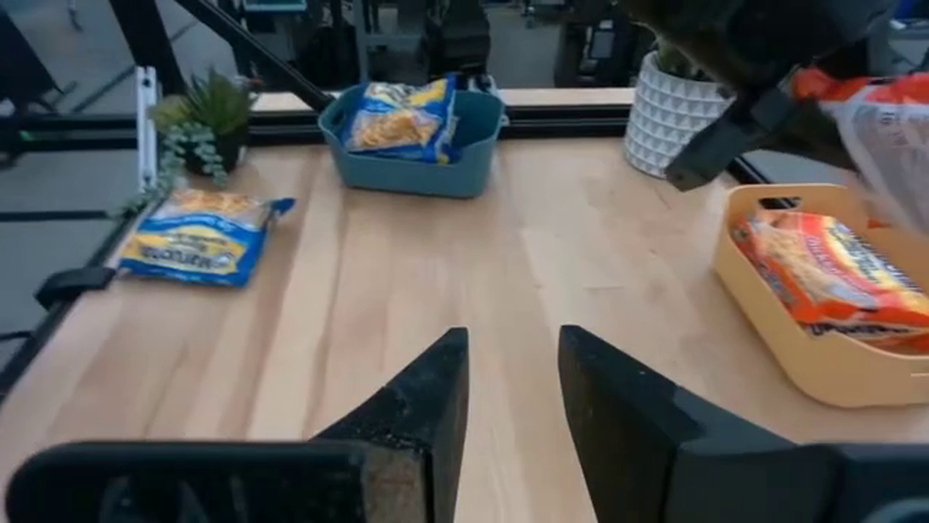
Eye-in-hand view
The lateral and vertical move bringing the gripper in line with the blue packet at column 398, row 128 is 0.08 metres to the left and 0.01 metres up.
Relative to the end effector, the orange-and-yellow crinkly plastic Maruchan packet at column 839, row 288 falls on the right.
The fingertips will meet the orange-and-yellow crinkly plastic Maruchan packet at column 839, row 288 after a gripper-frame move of 0.26 metres to the right, 0.08 metres down and 0.22 metres forward.
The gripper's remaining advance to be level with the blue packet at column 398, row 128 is 0.43 metres.
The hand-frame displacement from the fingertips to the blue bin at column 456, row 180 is 0.02 metres to the left, 0.04 metres down and 0.43 metres forward.
